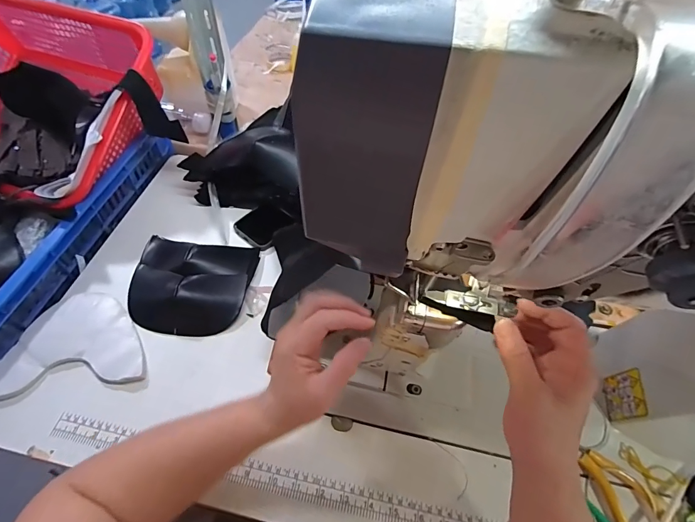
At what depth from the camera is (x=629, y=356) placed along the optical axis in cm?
44.6

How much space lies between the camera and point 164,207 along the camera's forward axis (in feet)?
1.98

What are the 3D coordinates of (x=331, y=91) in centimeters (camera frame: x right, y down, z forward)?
(-0.7, -6.1, 13.2)

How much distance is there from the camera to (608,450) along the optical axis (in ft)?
1.46

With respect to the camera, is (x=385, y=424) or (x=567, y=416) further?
(x=385, y=424)

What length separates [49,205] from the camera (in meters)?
0.51

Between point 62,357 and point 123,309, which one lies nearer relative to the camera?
point 62,357

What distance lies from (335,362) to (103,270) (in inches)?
16.54

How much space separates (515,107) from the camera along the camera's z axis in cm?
11.8

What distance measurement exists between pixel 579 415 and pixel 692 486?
27.5cm

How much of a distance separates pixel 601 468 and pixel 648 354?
12.9 centimetres

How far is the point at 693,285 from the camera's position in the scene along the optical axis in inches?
5.17

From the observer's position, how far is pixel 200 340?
477 millimetres

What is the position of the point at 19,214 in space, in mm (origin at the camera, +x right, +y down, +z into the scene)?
(-486, -68, 507)

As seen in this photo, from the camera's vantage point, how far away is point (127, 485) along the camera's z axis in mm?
294

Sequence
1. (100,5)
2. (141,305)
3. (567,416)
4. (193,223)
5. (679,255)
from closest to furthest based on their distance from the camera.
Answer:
(679,255) < (567,416) < (141,305) < (193,223) < (100,5)

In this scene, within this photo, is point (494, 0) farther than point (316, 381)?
No

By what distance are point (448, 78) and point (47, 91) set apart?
0.76 meters

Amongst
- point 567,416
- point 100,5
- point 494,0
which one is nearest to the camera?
point 494,0

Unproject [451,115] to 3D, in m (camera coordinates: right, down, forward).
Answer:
(0.033, -0.048, 0.124)

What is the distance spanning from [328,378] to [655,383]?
1.127ft

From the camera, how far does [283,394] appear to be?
1.016 ft

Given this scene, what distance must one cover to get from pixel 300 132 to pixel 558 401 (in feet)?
0.85
